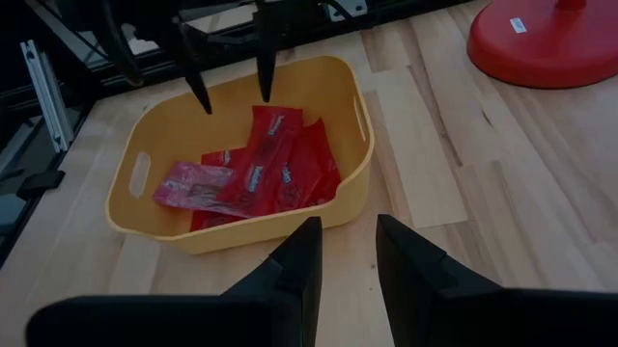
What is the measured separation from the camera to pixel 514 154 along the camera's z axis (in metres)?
0.265

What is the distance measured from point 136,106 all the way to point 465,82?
443 millimetres

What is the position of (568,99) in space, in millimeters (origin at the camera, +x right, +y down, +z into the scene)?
(233, -70, 284)

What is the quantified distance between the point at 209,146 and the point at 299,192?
0.134m

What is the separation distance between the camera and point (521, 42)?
1.005ft

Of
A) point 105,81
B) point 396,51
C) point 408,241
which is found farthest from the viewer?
point 105,81

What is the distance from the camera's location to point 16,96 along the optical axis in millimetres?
531

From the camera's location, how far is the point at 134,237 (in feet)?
1.034

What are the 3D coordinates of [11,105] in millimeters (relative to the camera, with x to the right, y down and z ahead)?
(-514, -120, 532)

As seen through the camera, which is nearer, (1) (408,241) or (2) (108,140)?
(1) (408,241)

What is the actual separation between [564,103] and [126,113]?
1.745 ft

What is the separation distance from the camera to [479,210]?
243mm

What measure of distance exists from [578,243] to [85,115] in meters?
0.614

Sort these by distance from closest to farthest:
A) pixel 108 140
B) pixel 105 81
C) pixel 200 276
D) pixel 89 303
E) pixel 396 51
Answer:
pixel 89 303 → pixel 200 276 → pixel 396 51 → pixel 108 140 → pixel 105 81

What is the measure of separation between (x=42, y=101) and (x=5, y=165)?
0.115 m

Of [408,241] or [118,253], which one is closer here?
[408,241]

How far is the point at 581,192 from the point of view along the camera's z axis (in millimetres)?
233

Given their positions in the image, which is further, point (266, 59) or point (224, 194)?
point (224, 194)

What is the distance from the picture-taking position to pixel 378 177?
0.935 feet

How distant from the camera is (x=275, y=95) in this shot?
308 millimetres

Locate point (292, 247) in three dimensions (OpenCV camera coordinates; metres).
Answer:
(-0.005, 0.018, 0.081)

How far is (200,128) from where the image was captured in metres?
0.327

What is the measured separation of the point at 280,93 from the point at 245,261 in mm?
161
